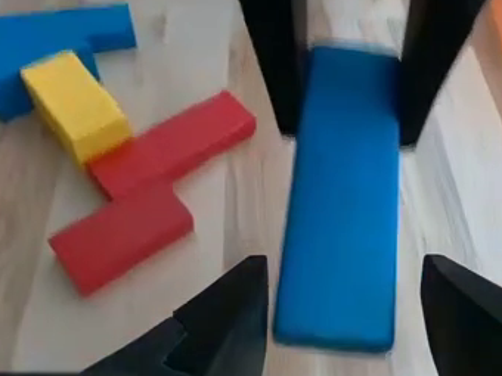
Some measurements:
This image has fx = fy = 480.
- My fingers need to get to the yellow block at pixel (78, 109). Left or right, up or down, forward or back, by how much each (cm)? No need to be exact.
= left by 12, up by 1 and forward by 14
- how far is the red block at pixel (204, 131) away from the gripper tips
In cm, please. No need to be exact. Leave out the unit.
= 17
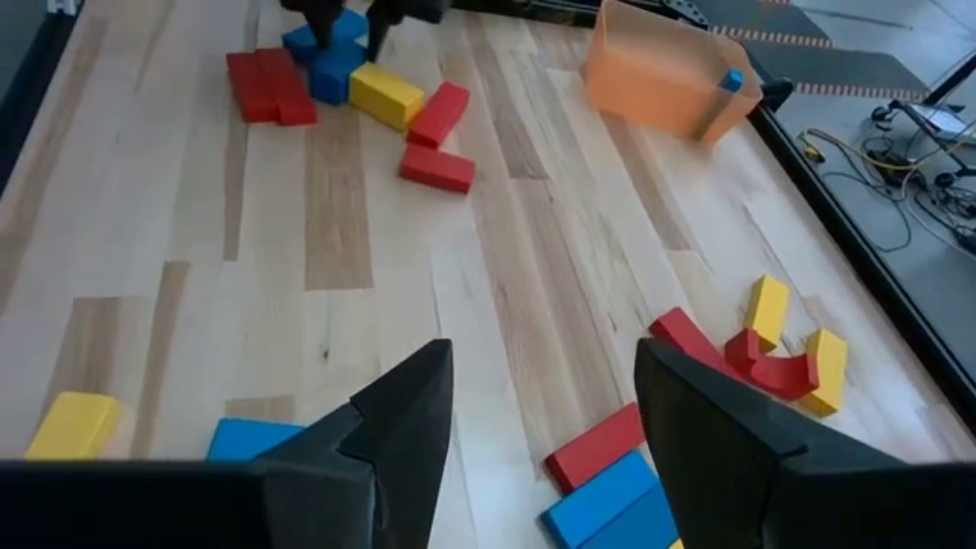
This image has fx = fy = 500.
- My fingers need to get to the red block at pixel (590, 452). Left or right, up or down, forward or back, by how much each (cm)? No need to be exact.
= right by 5, down by 16 and forward by 15
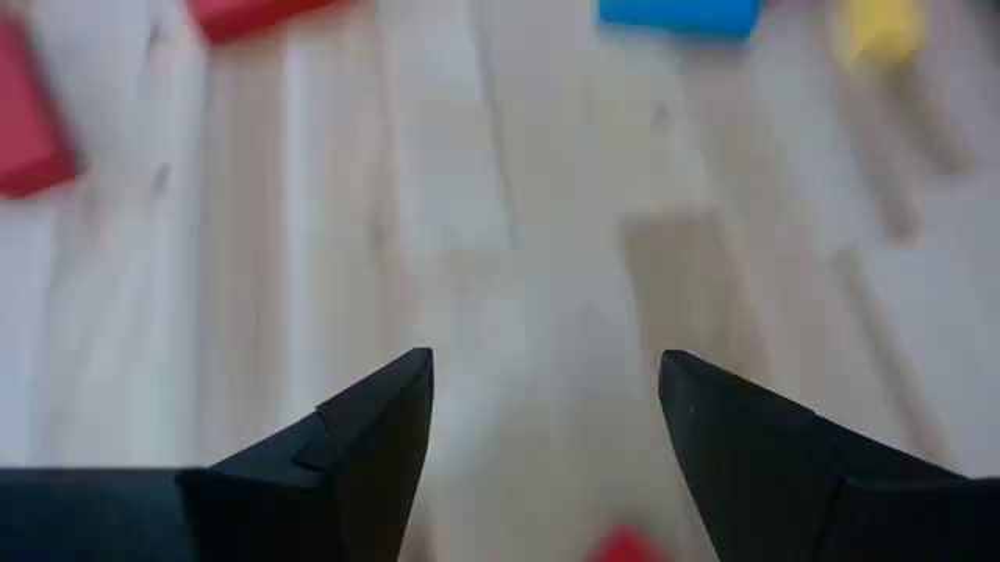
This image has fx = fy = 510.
- My fingers need to get to the red block at pixel (36, 153). Left or right, up or down, forward or back, by how much each (cm)? No need to be exact.
= left by 19, up by 4 and forward by 10
